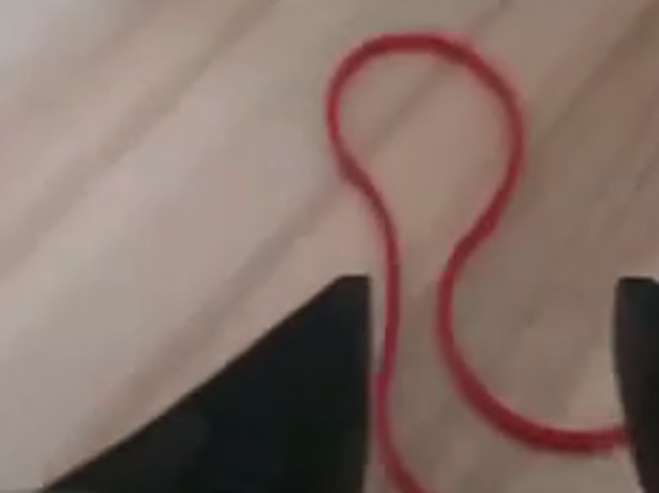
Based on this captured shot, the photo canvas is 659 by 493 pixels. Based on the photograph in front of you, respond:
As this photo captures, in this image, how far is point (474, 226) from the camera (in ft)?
0.490

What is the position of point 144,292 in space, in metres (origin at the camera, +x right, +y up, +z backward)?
(-0.029, -0.007, -0.149)

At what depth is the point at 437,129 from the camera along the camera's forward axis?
160 mm

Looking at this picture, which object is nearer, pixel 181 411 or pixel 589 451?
pixel 181 411

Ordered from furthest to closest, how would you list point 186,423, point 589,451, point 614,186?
1. point 614,186
2. point 589,451
3. point 186,423

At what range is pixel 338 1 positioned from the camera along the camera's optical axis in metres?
0.179

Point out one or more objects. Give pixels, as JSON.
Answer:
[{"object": "red rubber band", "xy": [437, 215]}]

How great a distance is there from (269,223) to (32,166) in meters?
0.044

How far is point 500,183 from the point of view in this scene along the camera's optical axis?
0.153 metres

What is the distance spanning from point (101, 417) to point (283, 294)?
0.104ft

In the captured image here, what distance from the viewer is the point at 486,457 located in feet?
0.428

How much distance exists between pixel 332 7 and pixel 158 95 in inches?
1.48

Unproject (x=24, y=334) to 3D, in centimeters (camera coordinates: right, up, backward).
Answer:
(-4.6, -1.3, -14.8)

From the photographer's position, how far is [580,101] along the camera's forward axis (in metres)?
0.161

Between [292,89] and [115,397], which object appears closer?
[115,397]

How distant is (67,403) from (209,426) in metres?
0.075

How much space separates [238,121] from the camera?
0.166m

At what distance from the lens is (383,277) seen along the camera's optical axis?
0.146 meters
